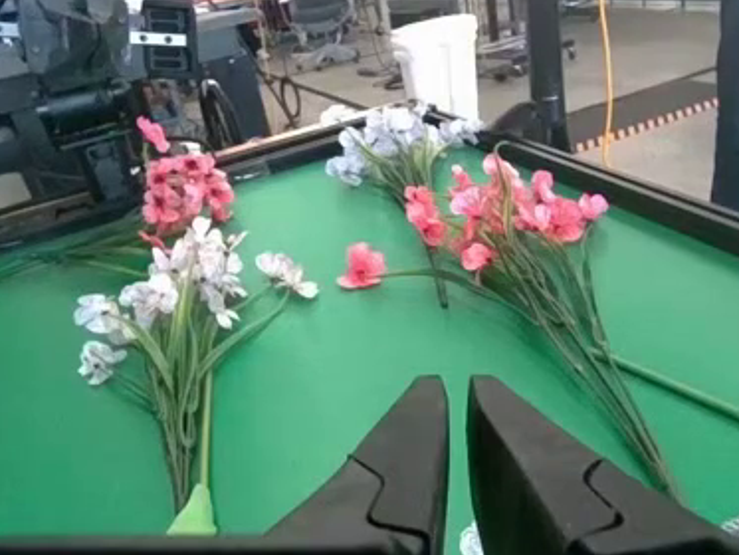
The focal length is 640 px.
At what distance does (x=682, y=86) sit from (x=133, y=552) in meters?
3.96

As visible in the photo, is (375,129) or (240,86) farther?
(240,86)

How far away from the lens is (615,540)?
5.5 cm

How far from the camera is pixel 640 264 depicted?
403 mm

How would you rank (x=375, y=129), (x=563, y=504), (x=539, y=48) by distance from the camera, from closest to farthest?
(x=563, y=504), (x=375, y=129), (x=539, y=48)

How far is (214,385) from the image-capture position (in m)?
0.38

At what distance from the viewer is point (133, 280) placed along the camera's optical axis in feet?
1.75

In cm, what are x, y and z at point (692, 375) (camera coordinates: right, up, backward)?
(15.9, -4.8, -30.4)

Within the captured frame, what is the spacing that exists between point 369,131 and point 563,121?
8.036 feet

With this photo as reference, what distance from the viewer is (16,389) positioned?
0.42m

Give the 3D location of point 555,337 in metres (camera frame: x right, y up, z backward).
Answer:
(0.102, -0.033, -0.343)

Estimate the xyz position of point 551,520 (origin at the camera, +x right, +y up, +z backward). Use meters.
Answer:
(0.017, -0.023, -0.059)

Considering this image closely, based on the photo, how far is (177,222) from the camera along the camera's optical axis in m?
0.59

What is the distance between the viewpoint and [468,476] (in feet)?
0.30

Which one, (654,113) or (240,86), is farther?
(654,113)

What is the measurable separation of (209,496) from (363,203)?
0.35 m

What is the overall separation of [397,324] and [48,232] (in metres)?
0.44

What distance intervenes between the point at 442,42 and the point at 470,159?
3066 mm

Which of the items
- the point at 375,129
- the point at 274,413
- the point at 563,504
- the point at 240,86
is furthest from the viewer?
the point at 240,86

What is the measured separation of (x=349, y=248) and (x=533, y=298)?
177mm

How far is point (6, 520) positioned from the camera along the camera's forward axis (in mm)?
311

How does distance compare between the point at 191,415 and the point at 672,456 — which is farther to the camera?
the point at 191,415

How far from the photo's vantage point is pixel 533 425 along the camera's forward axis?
8.3 centimetres
